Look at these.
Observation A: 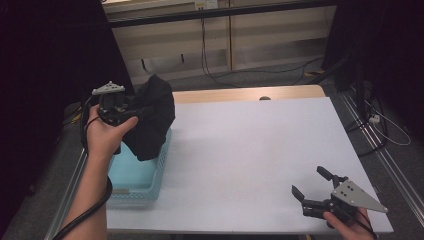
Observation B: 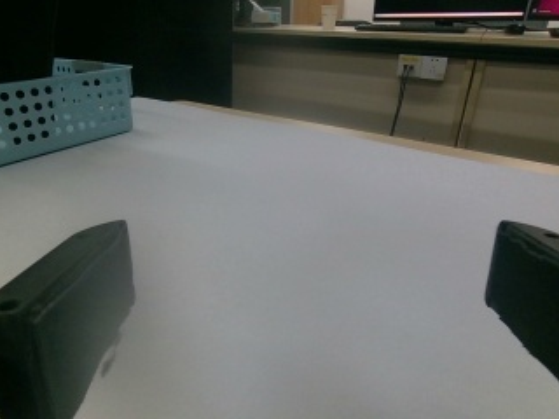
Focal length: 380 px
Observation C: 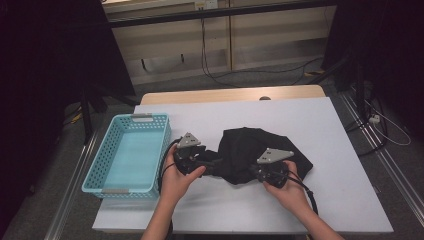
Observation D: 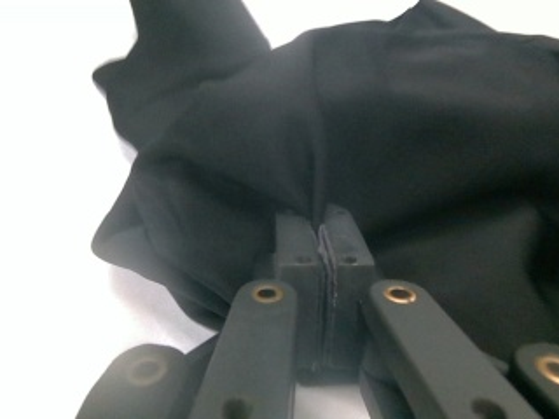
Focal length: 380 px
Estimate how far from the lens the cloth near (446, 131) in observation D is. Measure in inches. 5.2 inches
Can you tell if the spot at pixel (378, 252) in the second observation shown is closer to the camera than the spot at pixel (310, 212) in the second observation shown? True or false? true
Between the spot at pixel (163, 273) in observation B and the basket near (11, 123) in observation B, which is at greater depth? the basket near (11, 123) in observation B
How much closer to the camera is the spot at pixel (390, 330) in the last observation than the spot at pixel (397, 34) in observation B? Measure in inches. 47.6 inches
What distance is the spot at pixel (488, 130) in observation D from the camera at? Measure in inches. 5.3 inches
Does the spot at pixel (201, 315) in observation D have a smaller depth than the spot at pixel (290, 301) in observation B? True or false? true
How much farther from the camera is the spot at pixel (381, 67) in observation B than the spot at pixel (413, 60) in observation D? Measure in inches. 52.3 inches
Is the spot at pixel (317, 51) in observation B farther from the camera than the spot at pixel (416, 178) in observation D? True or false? true
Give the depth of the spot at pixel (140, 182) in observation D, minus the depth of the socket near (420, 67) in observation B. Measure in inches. -50.4 inches
